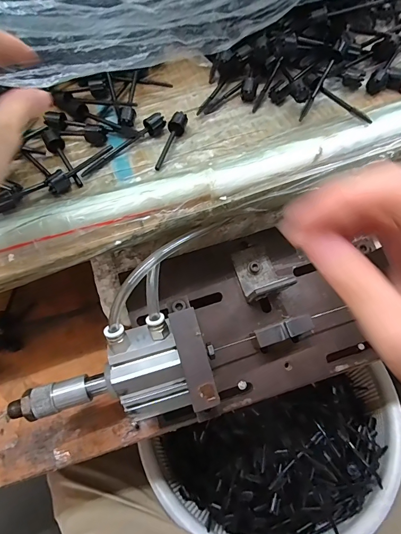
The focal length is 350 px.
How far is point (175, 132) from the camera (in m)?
0.29
